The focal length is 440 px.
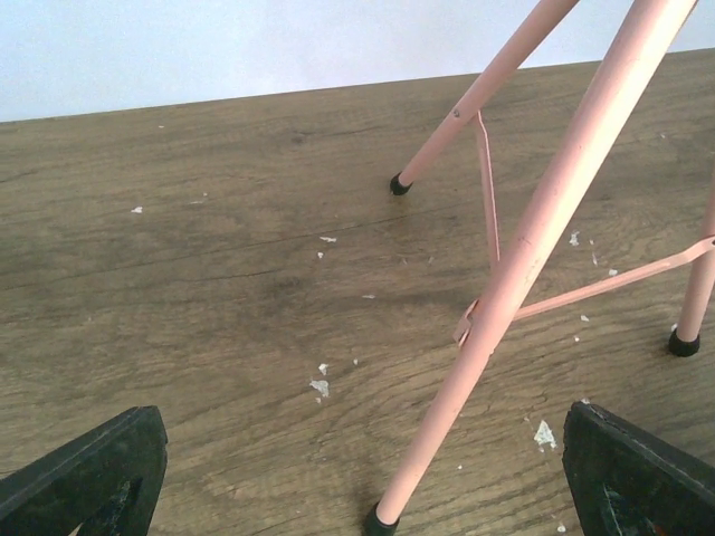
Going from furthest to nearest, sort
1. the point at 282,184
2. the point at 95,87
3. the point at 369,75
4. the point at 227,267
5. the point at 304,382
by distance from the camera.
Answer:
1. the point at 369,75
2. the point at 95,87
3. the point at 282,184
4. the point at 227,267
5. the point at 304,382

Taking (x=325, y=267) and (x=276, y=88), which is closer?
(x=325, y=267)

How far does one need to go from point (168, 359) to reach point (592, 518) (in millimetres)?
312

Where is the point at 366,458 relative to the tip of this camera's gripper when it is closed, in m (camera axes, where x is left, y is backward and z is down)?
(-0.003, -0.201, 0.092)

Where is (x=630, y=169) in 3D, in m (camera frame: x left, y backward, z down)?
(-0.298, -0.480, -0.114)

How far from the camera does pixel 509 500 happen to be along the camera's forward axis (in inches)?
11.21

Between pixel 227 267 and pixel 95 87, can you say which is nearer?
pixel 227 267

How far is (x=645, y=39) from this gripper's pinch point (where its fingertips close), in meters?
0.136

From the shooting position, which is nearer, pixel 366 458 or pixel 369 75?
pixel 366 458

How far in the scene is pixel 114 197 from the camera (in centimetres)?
42.1

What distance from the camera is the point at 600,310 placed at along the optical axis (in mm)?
372

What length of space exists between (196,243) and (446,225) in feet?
0.763

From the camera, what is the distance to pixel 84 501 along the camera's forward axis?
0.225 ft

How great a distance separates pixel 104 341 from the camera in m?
0.335

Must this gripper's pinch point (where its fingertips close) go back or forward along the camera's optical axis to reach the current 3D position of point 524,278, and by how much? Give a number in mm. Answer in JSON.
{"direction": "forward", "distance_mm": 73}

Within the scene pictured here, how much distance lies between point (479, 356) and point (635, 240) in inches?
12.75

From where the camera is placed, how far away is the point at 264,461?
291 mm

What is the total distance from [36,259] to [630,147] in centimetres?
62.1

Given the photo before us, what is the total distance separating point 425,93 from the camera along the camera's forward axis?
21.49 inches

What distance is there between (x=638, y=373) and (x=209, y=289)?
1.156 ft

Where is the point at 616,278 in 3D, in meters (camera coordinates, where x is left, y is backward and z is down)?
(-0.154, -0.264, 0.004)

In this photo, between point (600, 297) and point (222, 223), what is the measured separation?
346 mm

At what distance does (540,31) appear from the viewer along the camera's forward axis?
0.678 ft

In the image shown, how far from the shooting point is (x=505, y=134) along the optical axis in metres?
0.505

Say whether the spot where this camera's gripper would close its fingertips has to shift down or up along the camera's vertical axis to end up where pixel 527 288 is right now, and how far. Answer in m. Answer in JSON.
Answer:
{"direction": "up", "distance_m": 0.028}

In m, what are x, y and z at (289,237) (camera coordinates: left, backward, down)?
(0.066, -0.403, -0.032)

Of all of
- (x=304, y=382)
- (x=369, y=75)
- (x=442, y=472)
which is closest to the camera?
(x=442, y=472)
